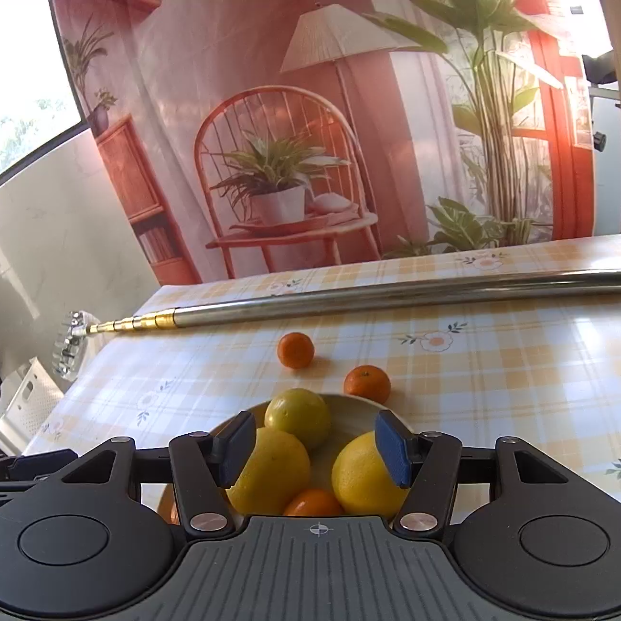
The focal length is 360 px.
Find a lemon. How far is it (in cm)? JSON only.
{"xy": [300, 412], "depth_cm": 24.3}
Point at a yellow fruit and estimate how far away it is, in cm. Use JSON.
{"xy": [364, 488], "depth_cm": 17.6}
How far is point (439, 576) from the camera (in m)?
0.042
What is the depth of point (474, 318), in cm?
33.4
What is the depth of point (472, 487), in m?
0.193
